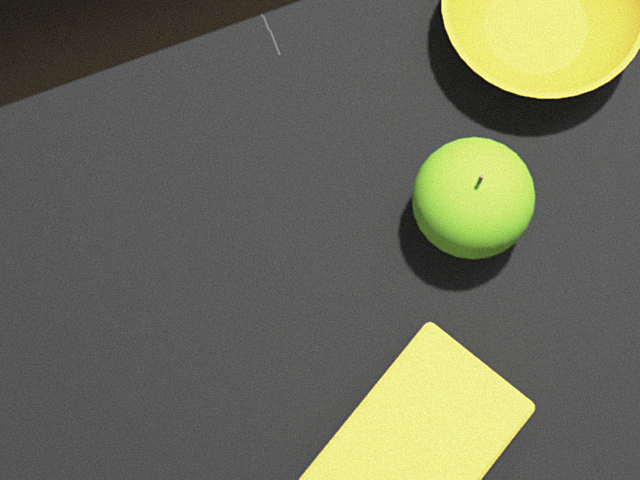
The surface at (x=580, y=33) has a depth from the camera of 21.6 inches.
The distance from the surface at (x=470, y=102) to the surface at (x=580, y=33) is 3.1 inches.
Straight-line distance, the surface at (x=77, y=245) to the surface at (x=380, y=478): 8.6 inches.
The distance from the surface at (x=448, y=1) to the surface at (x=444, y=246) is 5.7 inches.
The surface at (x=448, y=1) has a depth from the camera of 20.8 inches.
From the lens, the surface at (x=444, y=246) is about 19.3 inches away.
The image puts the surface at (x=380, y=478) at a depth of 18.6 inches.
